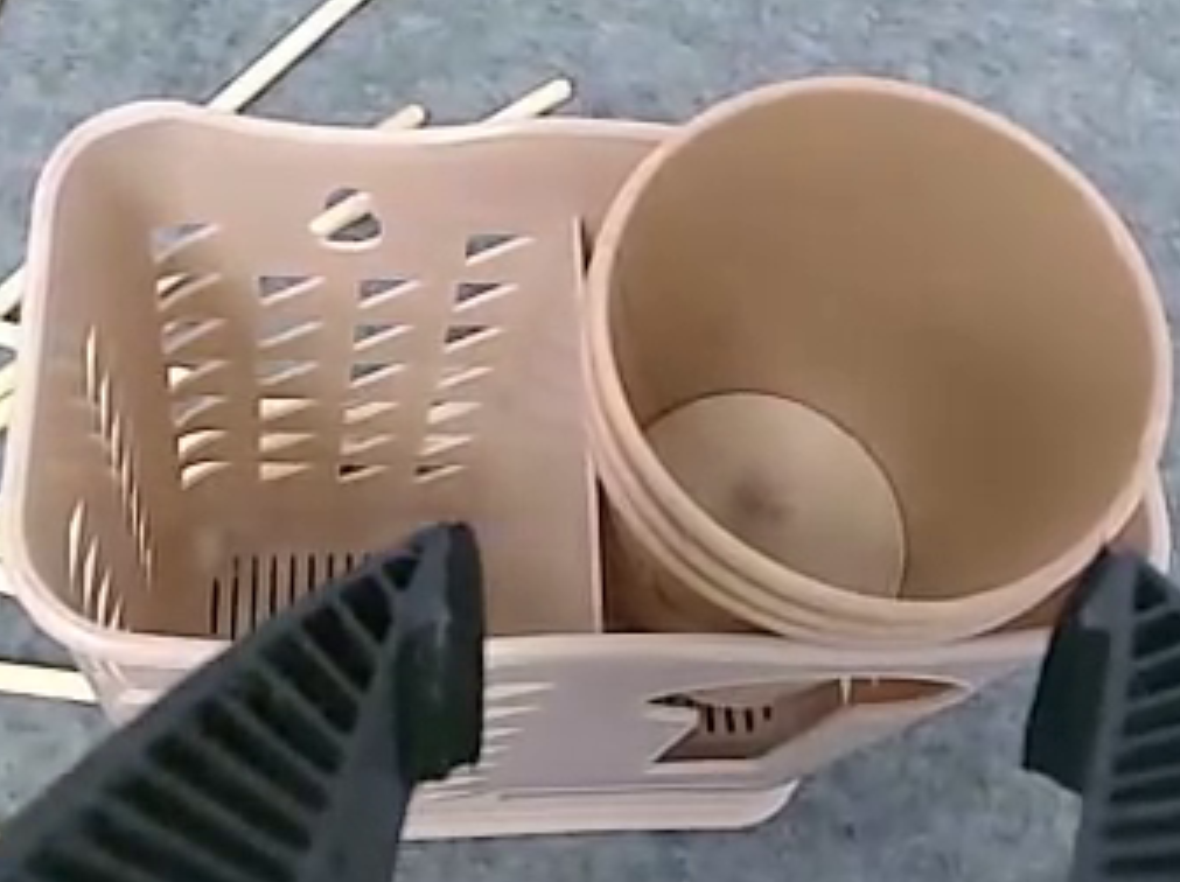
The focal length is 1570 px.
Q1. Is the beige basket near (253, 397) found to the left or right of the brown paper cup in this wrist-cam image?
A1. Left

Q2. Assess: is the brown paper cup too wide for a finger spread of 3 centimeters?
A2. Yes

